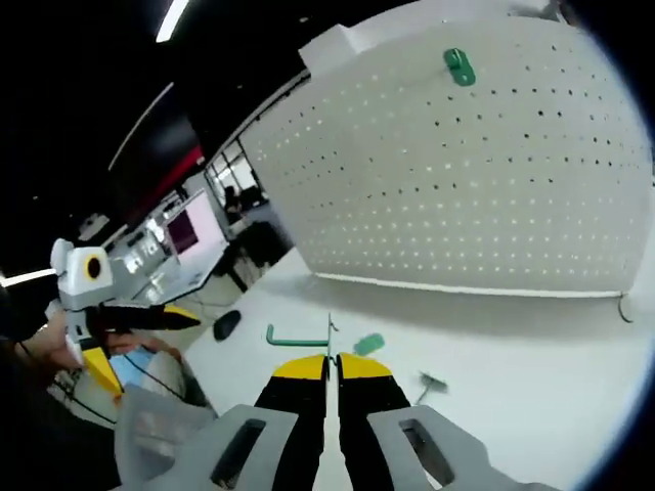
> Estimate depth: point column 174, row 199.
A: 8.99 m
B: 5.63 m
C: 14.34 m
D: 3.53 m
D
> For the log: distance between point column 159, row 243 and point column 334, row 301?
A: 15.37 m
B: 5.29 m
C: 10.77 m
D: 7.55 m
B
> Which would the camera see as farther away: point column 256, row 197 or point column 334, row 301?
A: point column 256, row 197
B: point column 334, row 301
A
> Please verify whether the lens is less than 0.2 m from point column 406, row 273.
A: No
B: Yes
A
